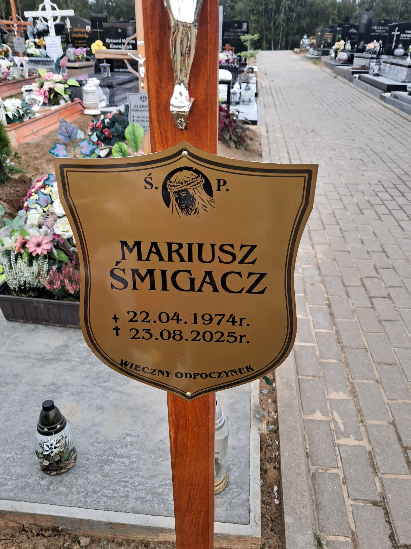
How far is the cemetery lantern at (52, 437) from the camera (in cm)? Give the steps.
Opposite edges: (50, 399), (58, 474)
Actual size ≈ 22.5 cm
Size in the image = √((58 − 50)² + (474 − 399)²) = 75 px
Focal length ≈ 430 px
Distance from the camera = focal length × actual size / size in the image = 430 × 22.5 / 75 = 129.0 cm
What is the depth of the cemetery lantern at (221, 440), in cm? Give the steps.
Opposite edges: (217, 399), (215, 494)
Actual size ≈ 26.7 cm
Size in the image = √((217 − 215)² + (494 − 399)²) = 95 px
Distance from the camera = focal length × actual size / size in the image = 430 × 26.7 / 95 = 120.9 cm
